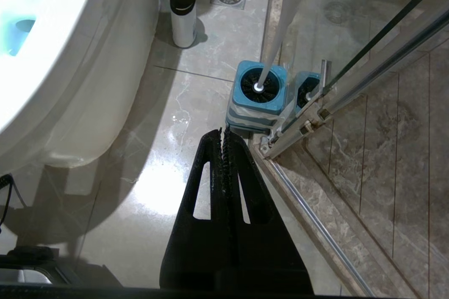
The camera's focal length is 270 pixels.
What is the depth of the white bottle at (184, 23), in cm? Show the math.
Physical span ≈ 5.9 cm
Edges: (171, 24), (195, 23)
Apparent span = √((195 - 171)² + (24 - 23)²) = 24 px
Depth = focal length × physical span / apparent span = 270 × 5.9 / 24 = 66.4 cm
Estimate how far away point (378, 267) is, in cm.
58.7
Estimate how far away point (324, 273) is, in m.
0.62
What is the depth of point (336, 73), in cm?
32.9
